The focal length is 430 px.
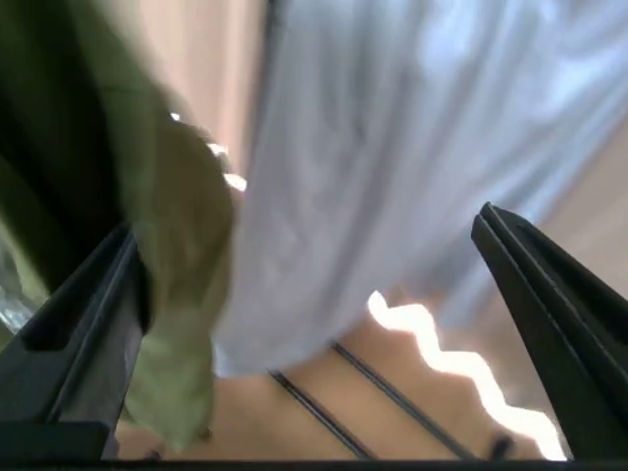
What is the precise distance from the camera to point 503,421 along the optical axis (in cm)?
101.7

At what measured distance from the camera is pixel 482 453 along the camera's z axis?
0.981m

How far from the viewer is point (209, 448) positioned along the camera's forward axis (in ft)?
2.904

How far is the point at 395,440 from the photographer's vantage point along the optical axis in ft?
3.177

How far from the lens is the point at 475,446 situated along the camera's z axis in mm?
985

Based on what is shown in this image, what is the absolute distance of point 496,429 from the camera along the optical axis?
101.0 cm

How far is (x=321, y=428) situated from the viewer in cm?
95.2

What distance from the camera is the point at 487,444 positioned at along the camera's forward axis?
99.1 cm
